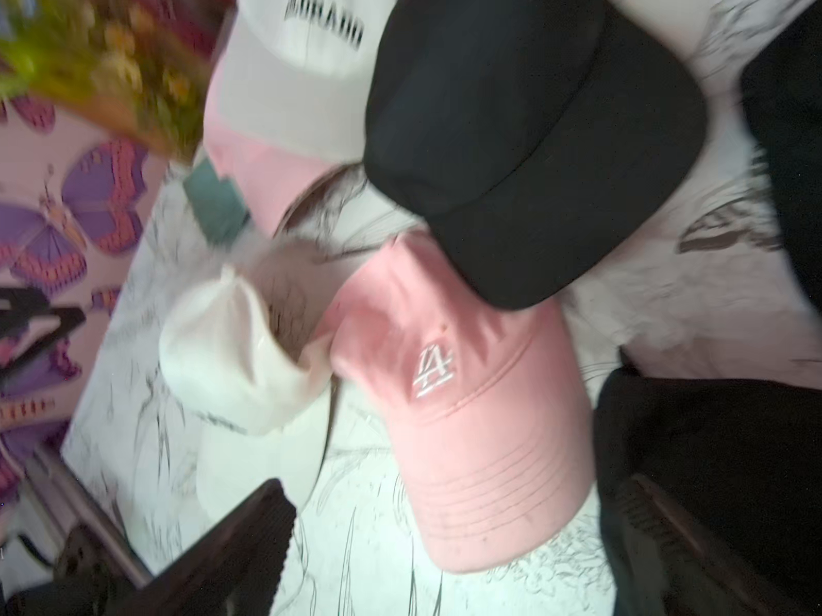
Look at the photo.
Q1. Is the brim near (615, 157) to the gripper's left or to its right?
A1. right

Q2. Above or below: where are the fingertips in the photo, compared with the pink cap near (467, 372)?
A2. below

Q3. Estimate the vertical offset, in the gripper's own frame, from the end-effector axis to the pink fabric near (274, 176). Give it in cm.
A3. up by 3.8

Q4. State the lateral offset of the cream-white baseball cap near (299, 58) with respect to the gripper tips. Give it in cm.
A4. left by 14.2

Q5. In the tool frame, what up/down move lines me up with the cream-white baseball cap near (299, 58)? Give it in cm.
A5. up by 13.0

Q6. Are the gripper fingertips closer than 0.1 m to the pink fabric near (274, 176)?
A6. no

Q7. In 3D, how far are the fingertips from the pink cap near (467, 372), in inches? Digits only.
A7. 4.2

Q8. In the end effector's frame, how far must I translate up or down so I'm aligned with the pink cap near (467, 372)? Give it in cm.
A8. down by 3.7

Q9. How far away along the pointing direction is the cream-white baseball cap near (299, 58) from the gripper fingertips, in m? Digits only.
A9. 0.306

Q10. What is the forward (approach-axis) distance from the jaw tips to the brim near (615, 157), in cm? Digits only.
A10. 14.6

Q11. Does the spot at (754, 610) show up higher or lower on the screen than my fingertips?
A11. lower

